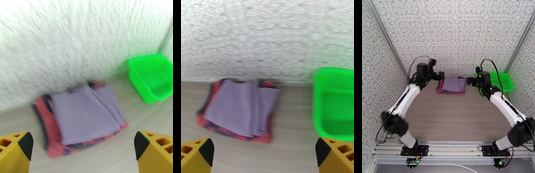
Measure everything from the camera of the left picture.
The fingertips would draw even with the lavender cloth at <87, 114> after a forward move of 10 inches.
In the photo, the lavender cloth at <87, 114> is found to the right of the gripper.
